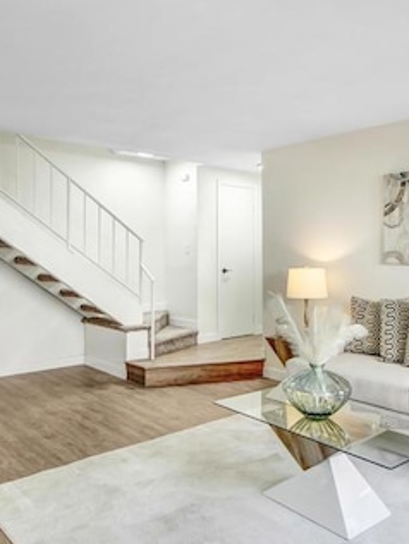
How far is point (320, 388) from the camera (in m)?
2.74
